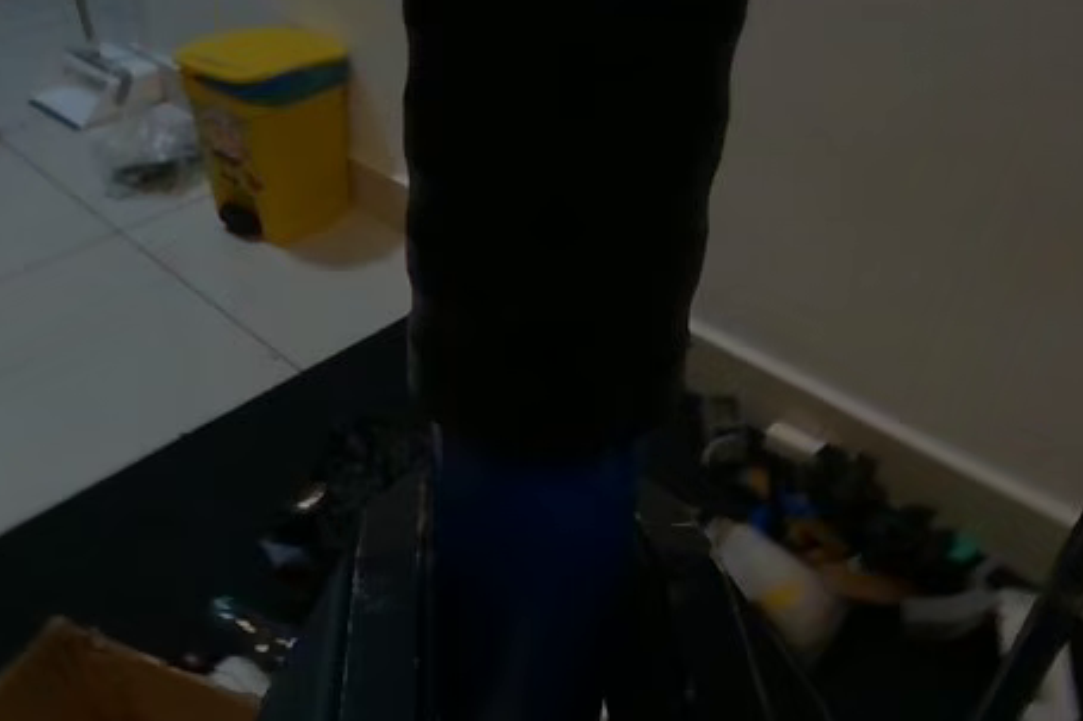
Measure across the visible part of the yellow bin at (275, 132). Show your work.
Real span ≈ 20.0 cm
Endpoints: (204, 152), (346, 113)
Span in pixels = √((346 - 204)² + (152 - 113)²) = 147 px
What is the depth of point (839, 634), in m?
0.816
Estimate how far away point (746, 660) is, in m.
0.074
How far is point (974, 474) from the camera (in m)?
0.878
